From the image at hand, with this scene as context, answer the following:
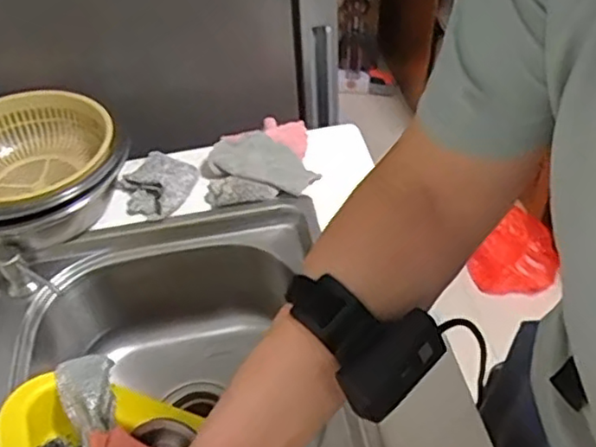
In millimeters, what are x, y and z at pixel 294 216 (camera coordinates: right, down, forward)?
(-4, -9, 769)

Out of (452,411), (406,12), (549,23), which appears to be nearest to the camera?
(549,23)

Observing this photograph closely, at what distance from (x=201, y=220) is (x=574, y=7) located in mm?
568

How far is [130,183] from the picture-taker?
792 mm

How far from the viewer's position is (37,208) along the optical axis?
0.666m

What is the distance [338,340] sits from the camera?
1.307ft

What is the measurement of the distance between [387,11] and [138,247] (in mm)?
1553

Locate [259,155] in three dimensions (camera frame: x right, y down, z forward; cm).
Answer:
(-4.9, -8.6, 79.5)

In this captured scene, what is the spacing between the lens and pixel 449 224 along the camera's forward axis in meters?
0.412

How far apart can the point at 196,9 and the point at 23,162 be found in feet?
2.133

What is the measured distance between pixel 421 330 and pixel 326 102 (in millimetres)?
602

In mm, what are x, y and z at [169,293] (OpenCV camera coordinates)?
(-162, 88, 806)

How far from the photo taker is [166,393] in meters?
0.808

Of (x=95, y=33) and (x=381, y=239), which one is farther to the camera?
(x=95, y=33)

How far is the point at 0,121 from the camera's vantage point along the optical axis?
79.7 cm

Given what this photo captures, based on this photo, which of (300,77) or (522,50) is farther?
(300,77)

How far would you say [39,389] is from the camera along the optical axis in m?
0.649

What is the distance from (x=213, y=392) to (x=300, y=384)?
45.2 cm

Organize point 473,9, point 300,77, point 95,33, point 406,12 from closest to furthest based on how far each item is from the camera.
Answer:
point 473,9 → point 300,77 → point 95,33 → point 406,12

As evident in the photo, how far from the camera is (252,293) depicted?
804mm

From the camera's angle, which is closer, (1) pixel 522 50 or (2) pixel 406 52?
(1) pixel 522 50

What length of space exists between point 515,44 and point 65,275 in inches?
23.22

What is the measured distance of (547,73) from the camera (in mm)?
307
